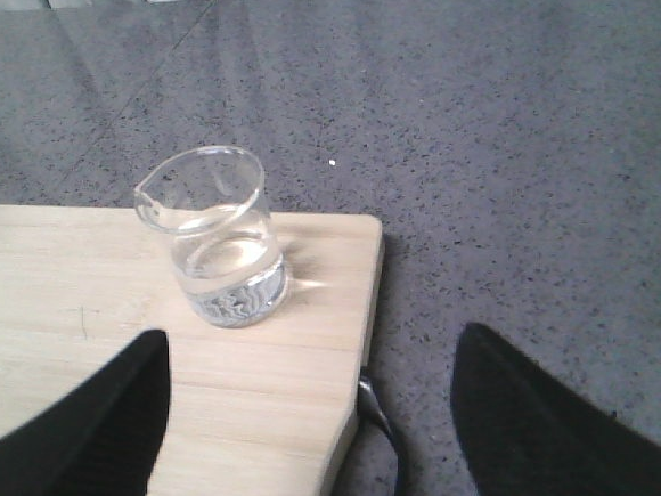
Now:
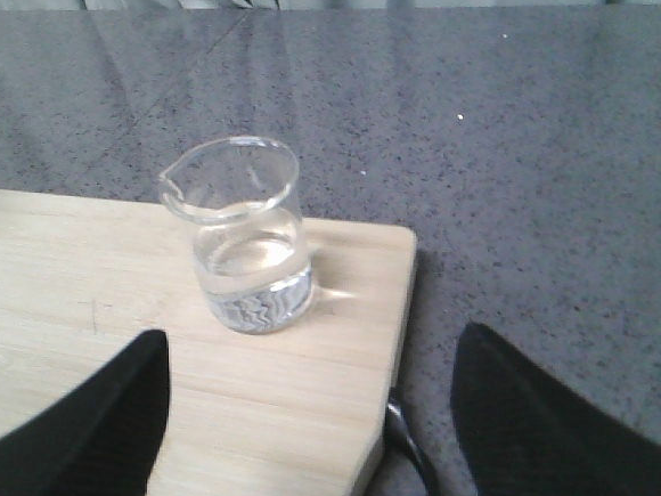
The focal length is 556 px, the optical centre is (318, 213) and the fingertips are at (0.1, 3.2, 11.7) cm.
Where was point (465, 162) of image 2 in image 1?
[427, 146]
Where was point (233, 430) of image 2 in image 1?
[218, 418]
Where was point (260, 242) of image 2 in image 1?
[234, 242]
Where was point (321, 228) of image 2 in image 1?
[293, 222]
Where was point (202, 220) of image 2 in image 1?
[176, 231]
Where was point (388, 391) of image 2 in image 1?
[359, 370]
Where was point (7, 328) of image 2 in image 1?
[1, 340]
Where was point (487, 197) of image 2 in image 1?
[448, 179]
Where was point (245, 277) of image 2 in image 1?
[221, 278]
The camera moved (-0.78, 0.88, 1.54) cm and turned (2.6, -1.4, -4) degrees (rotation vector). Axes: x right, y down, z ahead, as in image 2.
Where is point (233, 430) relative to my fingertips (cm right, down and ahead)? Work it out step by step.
Same point in image 1: (218, 418)
Lens distortion: small, but there's too little parallax to triangulate reliably
Depth ≈ 18.2 cm
Right of the camera = (x - centre x) * depth / focal length = (233 - 318) * 18.2 / 556 = -2.8 cm
Down from the camera = (y - centre y) * depth / focal length = (430 - 213) * 18.2 / 556 = 7.1 cm
Offset = (right, down, depth) - fingertips = (-2.8, 7.1, 18.2) - (0.1, 3.2, 11.7) = (-2.9, 3.9, 6.5) cm
Would the fingertips close on that exact spot? no
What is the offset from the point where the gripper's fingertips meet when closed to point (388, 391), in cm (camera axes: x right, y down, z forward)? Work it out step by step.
Same point in image 1: (359, 370)
Lens distortion: small
Corrected for the turn = (359, 370) rotated by (-2.6, 1.4, 4) degrees = (361, 401)
Parallax in x = 361 - 388 = -27 px
Pixels from centre = 361 - 318 = 43 px
Depth = (focal length * move right - pixels from centre * move ahead) / parallax = (556 * (-0.78) - 43 * 1.54) / (-27) = (-433.68 - 66.22) / (-27) = -499.9 / (-27) = 18.5 cm
Right of the camera = (x - centre x) * depth / focal length = (388 - 318) * 18.5 / 556 = 2.3 cm
Down from the camera = (y - centre y) * depth / focal length = (391 - 213) * 18.5 / 556 = 5.9 cm
Offset = (right, down, depth) - fingertips = (2.3, 5.9, 18.5) - (0.1, 3.2, 11.7) = (2.2, 2.7, 6.8) cm
Would the fingertips close on that exact spot? no
